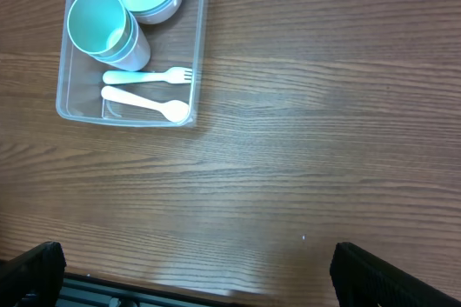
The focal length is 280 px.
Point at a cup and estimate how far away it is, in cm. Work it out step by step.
Pixel: (105, 34)
Edge pixels: (69, 35), (143, 35)
Size in the image = 143 − 69 = 74 px
Actual size ≈ 9.4 cm
Distance = focal length × actual size / size in the image = 280 × 9.4 / 74 = 35.6 cm
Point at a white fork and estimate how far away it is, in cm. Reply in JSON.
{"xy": [177, 75], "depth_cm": 42.5}
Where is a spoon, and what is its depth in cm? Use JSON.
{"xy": [173, 109], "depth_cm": 42.7}
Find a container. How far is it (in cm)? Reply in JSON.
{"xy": [175, 37], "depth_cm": 44.6}
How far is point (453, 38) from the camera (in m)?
0.374
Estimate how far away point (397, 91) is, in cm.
38.4
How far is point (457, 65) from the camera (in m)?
0.371
